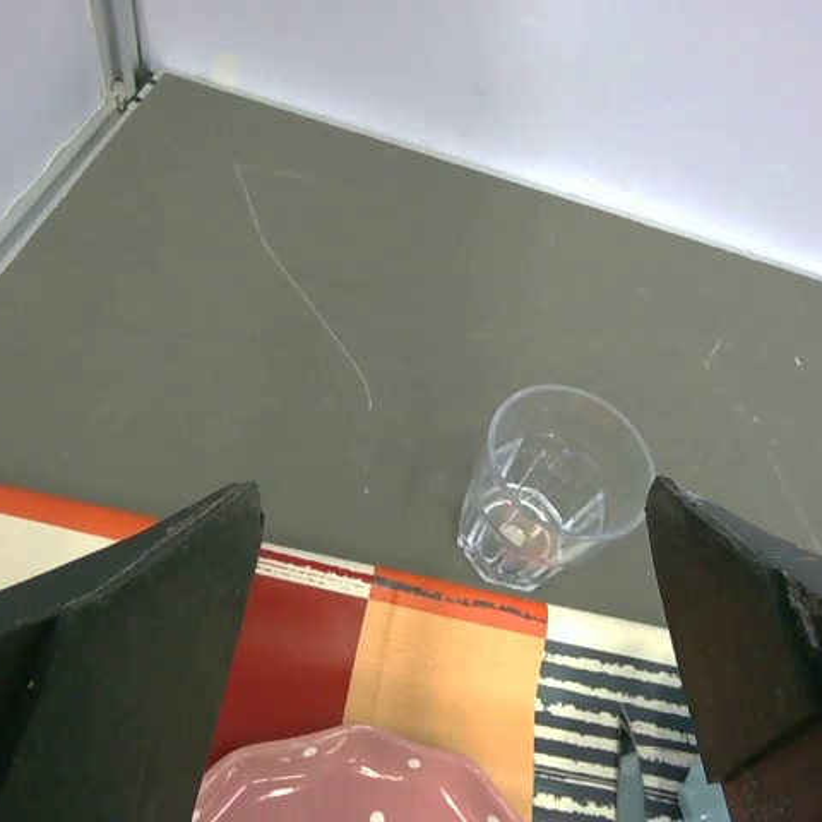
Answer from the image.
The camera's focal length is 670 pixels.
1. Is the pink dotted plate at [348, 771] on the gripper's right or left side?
Left
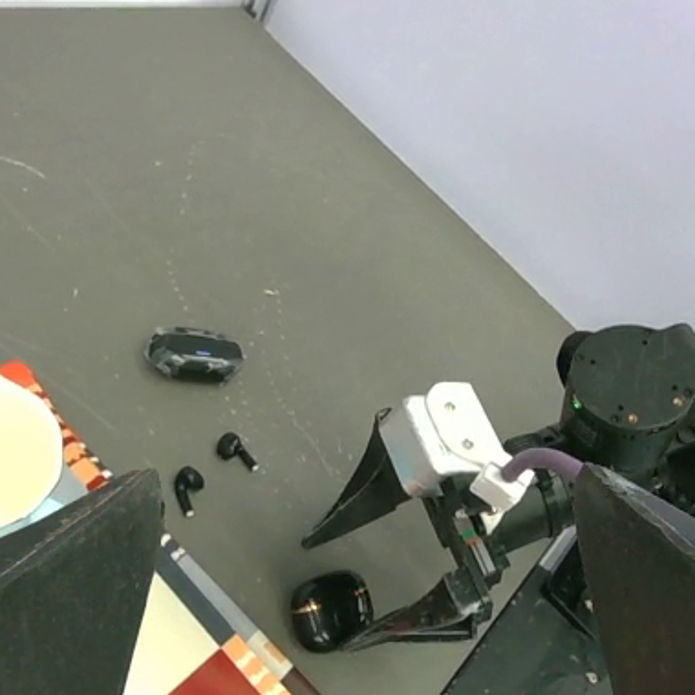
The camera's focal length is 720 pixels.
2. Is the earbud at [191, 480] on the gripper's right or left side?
Left
